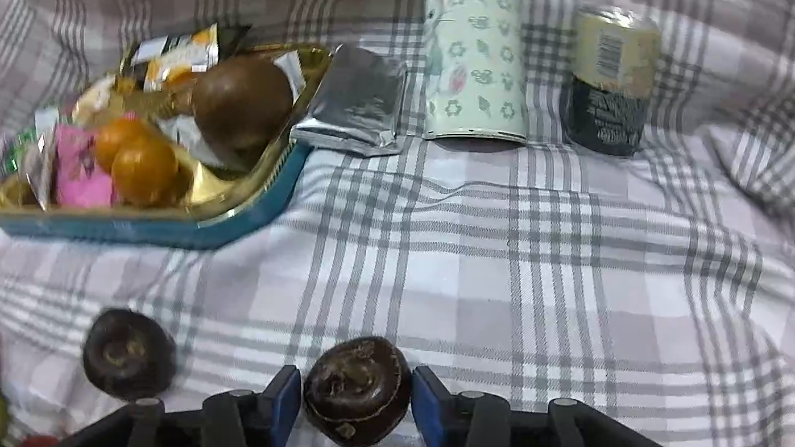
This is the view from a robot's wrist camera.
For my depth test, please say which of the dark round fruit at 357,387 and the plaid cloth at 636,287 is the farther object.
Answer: Between the dark round fruit at 357,387 and the plaid cloth at 636,287, the object deeper in the scene is the plaid cloth.
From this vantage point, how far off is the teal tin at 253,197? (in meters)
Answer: From where the picture was taken, the teal tin at 253,197 is about 0.214 m away.
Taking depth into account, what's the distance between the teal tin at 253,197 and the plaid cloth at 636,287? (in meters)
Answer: The vector from the teal tin at 253,197 to the plaid cloth at 636,287 has a length of 0.200 m.
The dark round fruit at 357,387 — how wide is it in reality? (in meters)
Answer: The width of the dark round fruit at 357,387 is 0.032 m.
